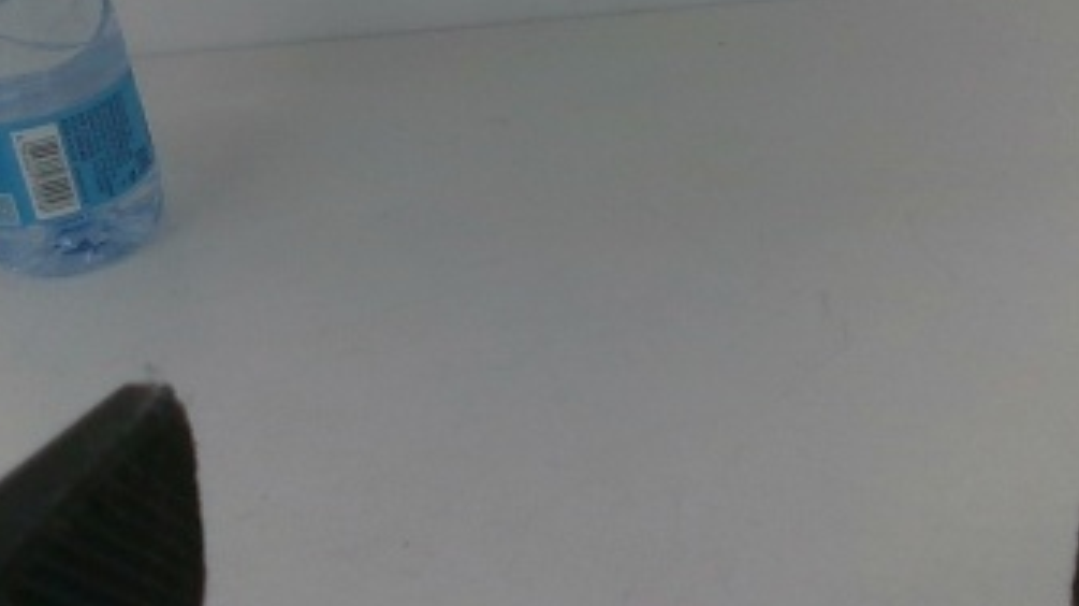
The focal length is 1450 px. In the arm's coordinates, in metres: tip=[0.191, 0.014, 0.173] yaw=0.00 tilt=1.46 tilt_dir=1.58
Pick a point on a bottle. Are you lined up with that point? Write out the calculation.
Bottle: pixel (8, 24)
Going straight down, the gripper lands: below the picture
Offset right in the picture ≈ -0.190 m
Offset up in the picture ≈ 0.329 m
Picture right, in the arm's axes = (cos(yaw), sin(yaw)) = (cos(0.00), sin(0.00)) = (1.000, 0.000)
Picture up, in the arm's axes = (-sin(yaw), cos(yaw)) = (0.000, 1.000)
Move = offset right × picture right + offset up × picture up = -0.190 × (1.000, 0.000) + 0.329 × (0.000, 1.000) = (-0.190, 0.329) m
New position = tip + move = (0.191, 0.014) + (-0.190, 0.329) = (0.001, 0.343) m
Length of the move = √((-0.190)² + 0.329²) = 0.380 m
Lined up (within 0.02 m)? 0.380 ≥ 0.02, so no
